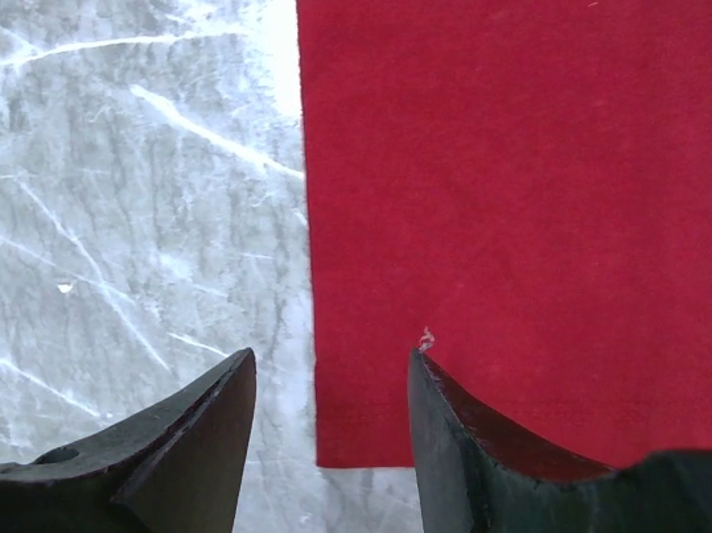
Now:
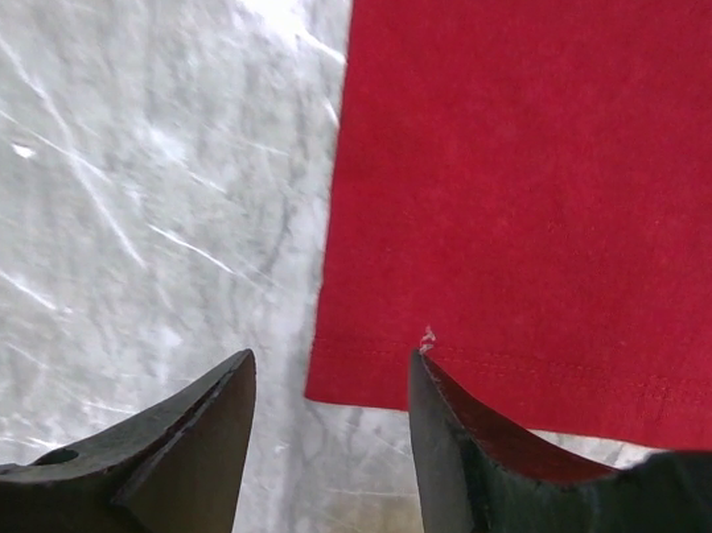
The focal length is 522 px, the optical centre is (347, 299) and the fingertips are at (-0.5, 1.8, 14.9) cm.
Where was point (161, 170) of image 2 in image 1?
[173, 286]
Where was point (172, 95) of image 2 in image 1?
[174, 226]
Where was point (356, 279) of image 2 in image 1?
[344, 353]
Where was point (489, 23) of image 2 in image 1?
[413, 129]
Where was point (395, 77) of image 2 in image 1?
[346, 182]
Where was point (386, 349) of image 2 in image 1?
[382, 412]
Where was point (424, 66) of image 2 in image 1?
[368, 170]
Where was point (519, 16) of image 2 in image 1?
[436, 120]
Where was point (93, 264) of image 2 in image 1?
[126, 372]
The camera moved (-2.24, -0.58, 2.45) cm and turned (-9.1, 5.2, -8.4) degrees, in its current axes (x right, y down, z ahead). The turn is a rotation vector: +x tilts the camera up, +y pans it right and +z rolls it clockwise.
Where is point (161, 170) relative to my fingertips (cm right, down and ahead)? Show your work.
In image 1: (173, 286)
Lens distortion: small
Corrected for the turn = (173, 286) rotated by (9.1, -5.2, 8.4) degrees = (125, 170)
Shift in x = 125 - 161 = -36 px
Pixels from centre = 125 - 347 = -222 px
Depth = (focal length * move right - pixels from centre * move ahead) / shift = (522 * (-2.24) - (-222) * 2.45) / (-36) = (-1169.28 - (-543.9)) / (-36) = -625.38 / (-36) = 17.4 cm
Right of the camera = (x - centre x) * depth / focal length = (161 - 347) * 17.4 / 522 = -6.2 cm
Down from the camera = (y - centre y) * depth / focal length = (170 - 299) * 17.4 / 522 = -4.3 cm
Offset = (right, down, depth) - fingertips = (-6.2, -4.3, 17.4) - (-0.5, 1.8, 14.9) = (-5.7, -6.1, 2.5) cm
Between the fingers? no
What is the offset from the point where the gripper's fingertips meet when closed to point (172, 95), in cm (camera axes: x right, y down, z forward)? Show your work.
In image 1: (174, 226)
Lens distortion: small
Corrected for the turn = (174, 226) rotated by (9.1, -5.2, 8.4) degrees = (131, 104)
Shift in x = 131 - 172 = -41 px
Pixels from centre = 131 - 347 = -216 px
Depth = (focal length * move right - pixels from centre * move ahead) / shift = (522 * (-2.24) - (-216) * 2.45) / (-41) = (-1169.28 - (-529.2)) / (-41) = -640.08 / (-41) = 15.6 cm
Right of the camera = (x - centre x) * depth / focal length = (172 - 347) * 15.6 / 522 = -5.2 cm
Down from the camera = (y - centre y) * depth / focal length = (95 - 299) * 15.6 / 522 = -6.1 cm
Offset = (right, down, depth) - fingertips = (-5.2, -6.1, 15.6) - (-0.5, 1.8, 14.9) = (-4.7, -7.9, 0.7) cm
Between the fingers? no
